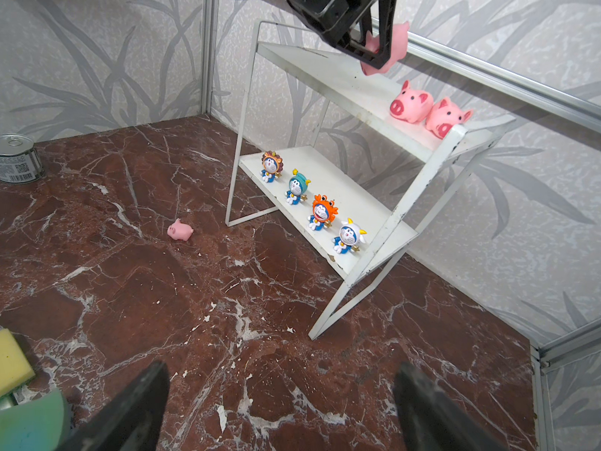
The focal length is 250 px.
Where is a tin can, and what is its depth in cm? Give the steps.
Pixel: (11, 158)
Endpoints: (2, 134), (21, 183)
Span in the image = √((21 - 2)² + (183 - 134)²) = 53 px
True span ≈ 9.8 cm
Depth = focal length × true span / span in the image = 250 × 9.8 / 53 = 46.2 cm
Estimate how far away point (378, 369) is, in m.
0.435
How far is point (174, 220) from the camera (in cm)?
54.6
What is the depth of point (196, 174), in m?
0.675
